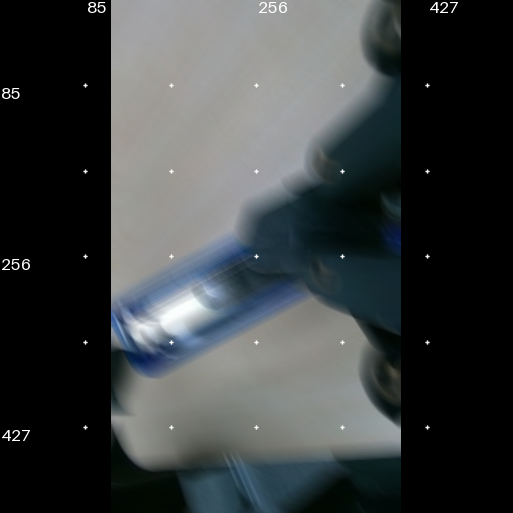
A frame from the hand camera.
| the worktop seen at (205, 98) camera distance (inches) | 7.8 |
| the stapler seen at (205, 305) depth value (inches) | 3.8 |
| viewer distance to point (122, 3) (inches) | 9.1 |
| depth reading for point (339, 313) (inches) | 6.5 |
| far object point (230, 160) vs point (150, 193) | point (150, 193) |
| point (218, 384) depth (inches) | 9.2 |
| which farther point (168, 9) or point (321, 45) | point (168, 9) |
